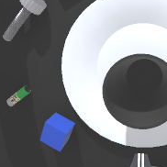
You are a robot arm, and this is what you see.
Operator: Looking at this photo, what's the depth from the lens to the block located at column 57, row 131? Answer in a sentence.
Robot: The depth of the block located at column 57, row 131 is 28.4 centimetres.
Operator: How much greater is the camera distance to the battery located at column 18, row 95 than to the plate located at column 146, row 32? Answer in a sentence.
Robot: The front-to-back separation from the plate located at column 146, row 32 back to the battery located at column 18, row 95 is 7.7 centimetres.
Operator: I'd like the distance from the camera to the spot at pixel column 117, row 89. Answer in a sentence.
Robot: Measured from the camera, the spot at pixel column 117, row 89 is 22.5 centimetres away.
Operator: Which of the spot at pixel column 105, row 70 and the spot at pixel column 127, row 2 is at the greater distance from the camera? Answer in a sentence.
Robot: Seen from the camera, of the spot at pixel column 105, row 70 and the spot at pixel column 127, row 2 the further one is the spot at pixel column 105, row 70.
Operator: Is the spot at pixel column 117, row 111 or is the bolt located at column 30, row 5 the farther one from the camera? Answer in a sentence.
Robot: Seen from the camera, of the spot at pixel column 117, row 111 and the bolt located at column 30, row 5 the further one is the bolt located at column 30, row 5.
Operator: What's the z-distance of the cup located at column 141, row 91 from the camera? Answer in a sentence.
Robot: Measured from the camera, the cup located at column 141, row 91 is 25.8 centimetres away.
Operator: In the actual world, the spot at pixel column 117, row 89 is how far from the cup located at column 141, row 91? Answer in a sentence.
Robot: The distance separating the spot at pixel column 117, row 89 and the cup located at column 141, row 91 is roughly 5.1 centimetres.
